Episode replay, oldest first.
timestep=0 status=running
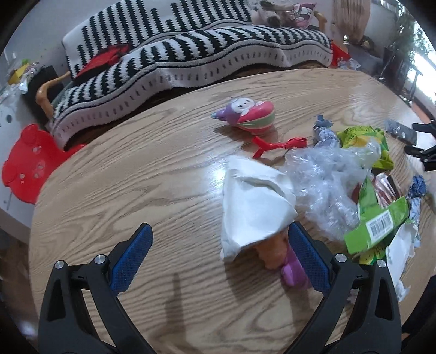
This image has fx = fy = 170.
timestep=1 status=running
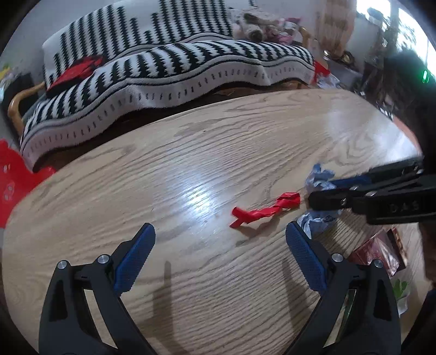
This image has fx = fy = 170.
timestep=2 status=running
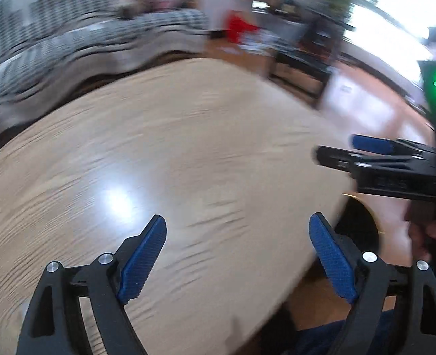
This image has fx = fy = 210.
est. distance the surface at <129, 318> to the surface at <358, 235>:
69.1 centimetres
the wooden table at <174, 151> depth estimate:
30.6 centimetres
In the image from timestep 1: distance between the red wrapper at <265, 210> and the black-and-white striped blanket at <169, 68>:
60.4 centimetres
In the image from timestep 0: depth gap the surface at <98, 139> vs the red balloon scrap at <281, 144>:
9.1 centimetres
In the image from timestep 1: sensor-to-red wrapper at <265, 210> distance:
14.5 centimetres
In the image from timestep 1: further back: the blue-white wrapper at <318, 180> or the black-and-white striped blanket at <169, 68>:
the black-and-white striped blanket
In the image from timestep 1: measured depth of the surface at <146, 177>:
18.9 centimetres
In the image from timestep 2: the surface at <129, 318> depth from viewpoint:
16.8 centimetres
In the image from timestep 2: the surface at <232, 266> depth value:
21.6 centimetres
